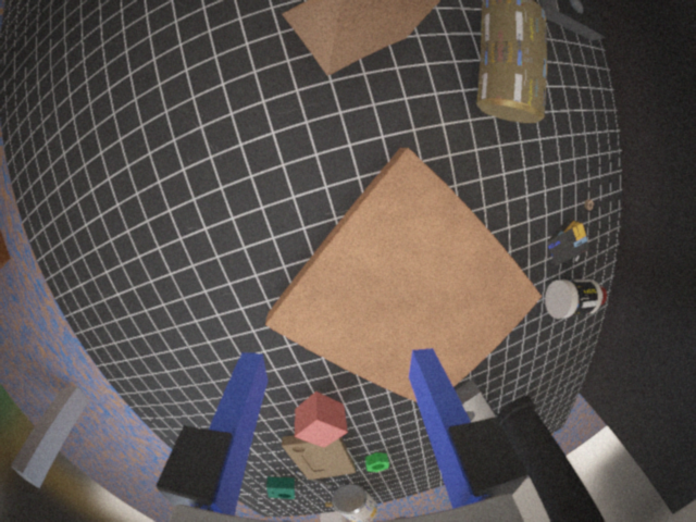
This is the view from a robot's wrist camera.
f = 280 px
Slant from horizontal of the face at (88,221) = 0 degrees
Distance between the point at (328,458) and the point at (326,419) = 6 inches
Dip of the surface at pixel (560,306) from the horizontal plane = 90 degrees
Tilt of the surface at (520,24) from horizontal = 26 degrees
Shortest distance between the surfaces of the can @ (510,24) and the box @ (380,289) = 3 inches
